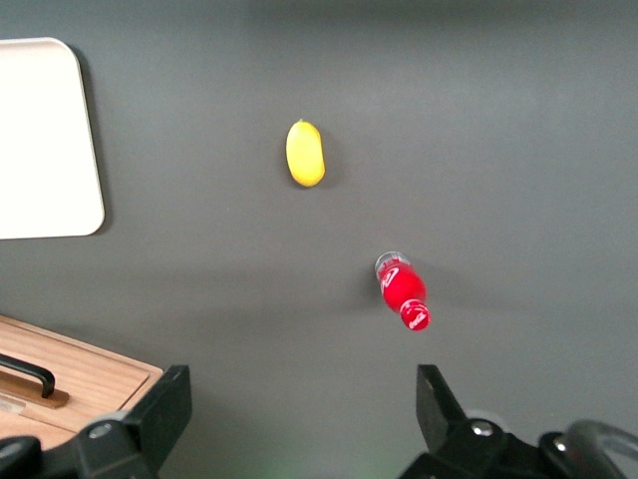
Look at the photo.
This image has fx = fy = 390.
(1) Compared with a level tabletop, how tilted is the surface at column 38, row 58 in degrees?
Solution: 0°
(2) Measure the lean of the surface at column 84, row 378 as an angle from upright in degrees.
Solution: 5°
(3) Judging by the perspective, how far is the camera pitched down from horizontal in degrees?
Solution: 78°
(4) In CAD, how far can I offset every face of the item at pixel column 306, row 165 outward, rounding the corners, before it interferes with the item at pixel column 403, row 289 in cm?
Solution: 13.8 centimetres
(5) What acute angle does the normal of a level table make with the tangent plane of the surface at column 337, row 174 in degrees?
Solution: 90°
